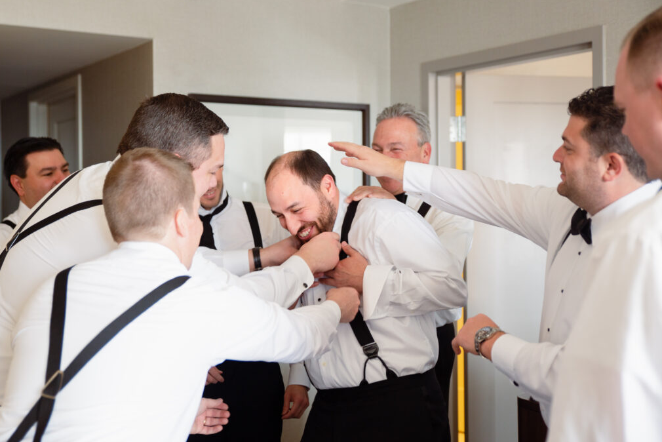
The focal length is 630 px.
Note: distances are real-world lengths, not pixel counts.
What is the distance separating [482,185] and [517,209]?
5.7 inches

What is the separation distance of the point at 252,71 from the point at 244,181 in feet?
2.10

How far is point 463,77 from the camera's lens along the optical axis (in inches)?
150

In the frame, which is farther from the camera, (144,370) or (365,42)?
(365,42)

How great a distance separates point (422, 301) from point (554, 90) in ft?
8.10

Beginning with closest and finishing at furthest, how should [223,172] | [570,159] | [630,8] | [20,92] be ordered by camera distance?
[570,159] → [630,8] → [223,172] → [20,92]

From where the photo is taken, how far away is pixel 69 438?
1.22m

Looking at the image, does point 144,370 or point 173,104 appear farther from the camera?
point 173,104

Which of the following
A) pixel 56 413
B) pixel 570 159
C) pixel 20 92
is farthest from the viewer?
pixel 20 92

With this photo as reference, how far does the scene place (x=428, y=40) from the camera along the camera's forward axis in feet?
12.5

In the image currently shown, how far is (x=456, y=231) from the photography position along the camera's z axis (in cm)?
276

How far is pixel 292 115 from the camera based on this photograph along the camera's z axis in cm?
383

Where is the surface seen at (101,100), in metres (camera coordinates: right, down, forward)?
(-1.50, -0.79, 4.14)

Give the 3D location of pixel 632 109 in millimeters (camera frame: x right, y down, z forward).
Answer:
(454, -168, 952)

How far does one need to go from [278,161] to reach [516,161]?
7.14 ft

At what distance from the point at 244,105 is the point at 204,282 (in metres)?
2.44

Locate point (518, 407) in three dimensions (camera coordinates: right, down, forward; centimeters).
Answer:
(68, 67, 228)

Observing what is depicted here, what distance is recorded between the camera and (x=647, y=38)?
91cm

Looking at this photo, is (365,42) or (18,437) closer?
(18,437)

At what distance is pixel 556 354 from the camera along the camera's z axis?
144cm

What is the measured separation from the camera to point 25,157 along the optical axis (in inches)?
132

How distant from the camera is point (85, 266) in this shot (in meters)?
1.33

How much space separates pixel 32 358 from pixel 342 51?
10.1 feet
